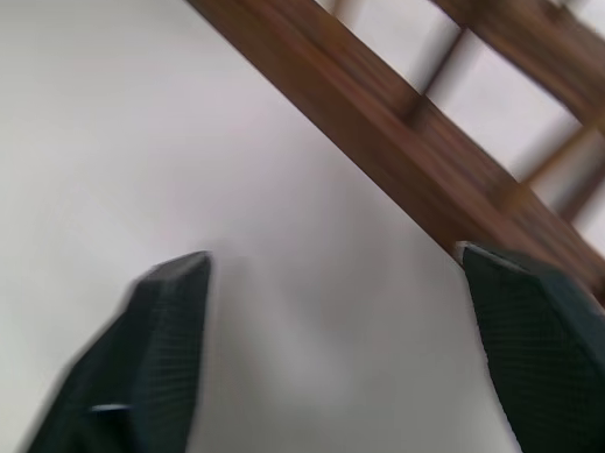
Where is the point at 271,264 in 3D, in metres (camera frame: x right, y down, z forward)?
(-0.008, 0.010, 0.123)

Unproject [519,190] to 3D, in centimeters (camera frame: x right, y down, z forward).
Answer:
(6.1, -1.0, 13.0)

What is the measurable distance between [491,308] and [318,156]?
2.98 inches

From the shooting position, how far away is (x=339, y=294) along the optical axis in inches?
4.85

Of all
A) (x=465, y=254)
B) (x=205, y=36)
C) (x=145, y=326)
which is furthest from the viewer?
(x=205, y=36)

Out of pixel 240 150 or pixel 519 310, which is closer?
pixel 519 310

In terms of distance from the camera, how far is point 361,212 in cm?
14.0

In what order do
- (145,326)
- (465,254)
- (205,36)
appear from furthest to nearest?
(205,36)
(465,254)
(145,326)

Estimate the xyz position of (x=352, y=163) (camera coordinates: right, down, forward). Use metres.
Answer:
(0.016, -0.020, 0.148)

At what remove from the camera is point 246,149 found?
0.464ft

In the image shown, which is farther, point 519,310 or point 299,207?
point 299,207

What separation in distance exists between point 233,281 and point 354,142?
5.6 centimetres

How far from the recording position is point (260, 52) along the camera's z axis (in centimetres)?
15.0

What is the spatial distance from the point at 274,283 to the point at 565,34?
5.64 inches

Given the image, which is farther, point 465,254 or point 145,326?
point 465,254

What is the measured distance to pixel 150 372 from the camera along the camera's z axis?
0.209 ft

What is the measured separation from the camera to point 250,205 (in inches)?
5.17

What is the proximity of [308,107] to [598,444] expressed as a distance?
116 millimetres

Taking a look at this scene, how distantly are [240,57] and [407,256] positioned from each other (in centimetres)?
8.9

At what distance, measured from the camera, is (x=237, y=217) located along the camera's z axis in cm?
12.8

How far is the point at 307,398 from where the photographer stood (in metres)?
0.106

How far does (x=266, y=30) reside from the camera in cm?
14.4

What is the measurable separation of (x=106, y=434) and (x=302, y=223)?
8.3 cm
